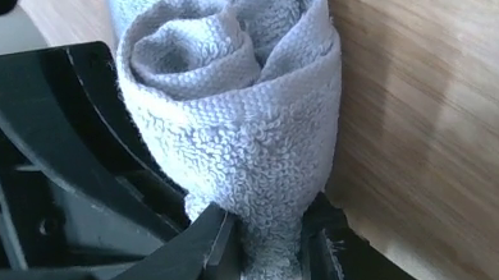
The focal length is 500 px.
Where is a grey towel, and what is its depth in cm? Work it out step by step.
Location: (227, 59)
Opposite edges: (137, 125), (339, 88)
Span in the image = √((339 - 137)² + (125 - 88)²) = 205 px
True span ≈ 5.0 cm
Depth = focal length × true span / span in the image = 500 × 5.0 / 205 = 12.2 cm
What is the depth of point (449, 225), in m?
0.115
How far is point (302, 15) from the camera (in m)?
0.128
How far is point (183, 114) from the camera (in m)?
0.114
